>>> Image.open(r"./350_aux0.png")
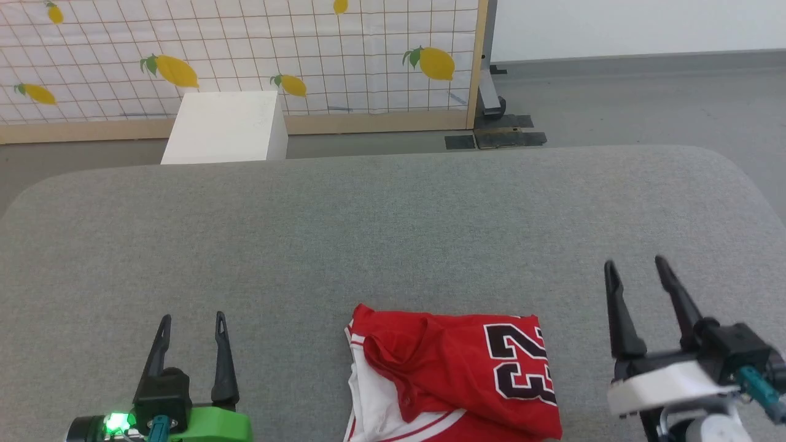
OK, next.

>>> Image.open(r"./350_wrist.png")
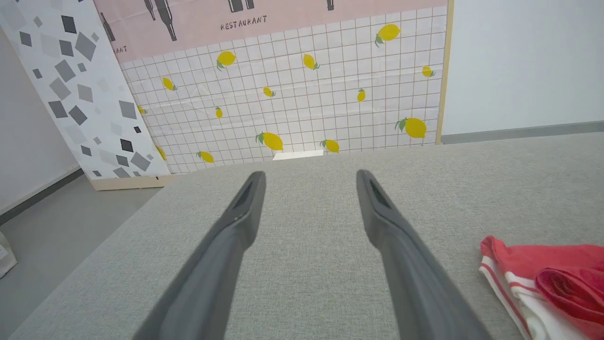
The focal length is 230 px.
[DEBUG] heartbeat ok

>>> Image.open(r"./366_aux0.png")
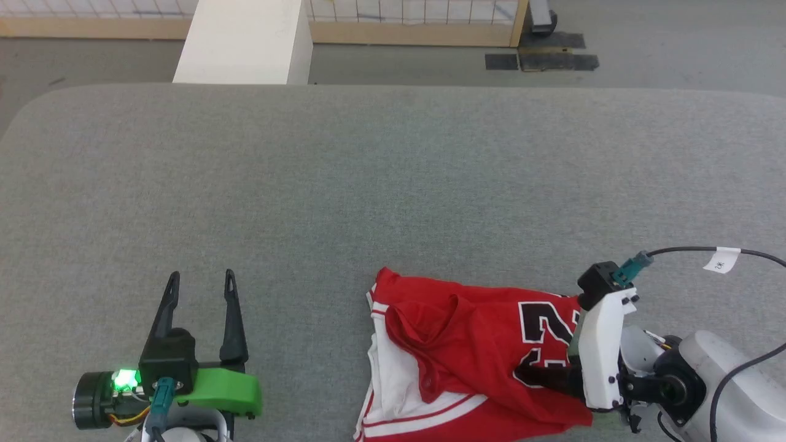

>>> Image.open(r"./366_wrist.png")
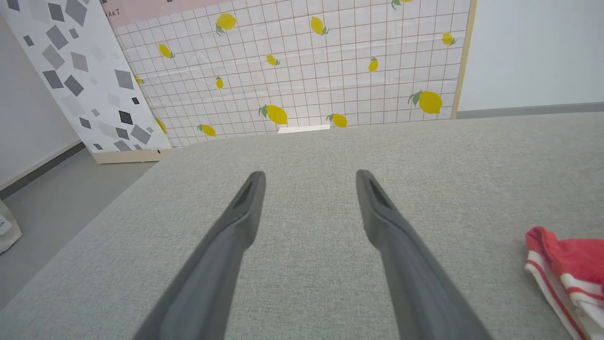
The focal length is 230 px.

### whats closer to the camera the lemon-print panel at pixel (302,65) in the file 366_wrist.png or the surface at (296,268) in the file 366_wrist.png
Looks like the surface at (296,268) in the file 366_wrist.png.

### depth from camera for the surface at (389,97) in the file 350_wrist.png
It's 88.4 cm away.

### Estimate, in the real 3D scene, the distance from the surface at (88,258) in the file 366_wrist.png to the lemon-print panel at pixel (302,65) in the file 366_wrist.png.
About 80.1 cm.

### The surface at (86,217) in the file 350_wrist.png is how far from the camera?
It's about 116.3 cm away.

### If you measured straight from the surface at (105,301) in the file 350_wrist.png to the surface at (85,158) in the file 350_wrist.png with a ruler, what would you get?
That's roughly 140.8 cm.

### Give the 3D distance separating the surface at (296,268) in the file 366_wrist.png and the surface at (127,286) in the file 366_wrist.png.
They're about 16.6 cm apart.

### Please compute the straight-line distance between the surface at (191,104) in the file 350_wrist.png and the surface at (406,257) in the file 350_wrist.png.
The distance is about 109.2 cm.

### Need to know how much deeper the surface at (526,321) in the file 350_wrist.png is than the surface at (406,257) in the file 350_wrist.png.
That's about 7.8 cm.

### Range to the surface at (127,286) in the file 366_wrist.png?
It's about 21.7 cm away.

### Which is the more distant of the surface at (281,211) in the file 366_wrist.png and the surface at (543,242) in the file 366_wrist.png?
the surface at (281,211) in the file 366_wrist.png

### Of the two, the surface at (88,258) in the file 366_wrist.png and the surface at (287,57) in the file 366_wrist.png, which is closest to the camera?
The surface at (88,258) in the file 366_wrist.png is closer.

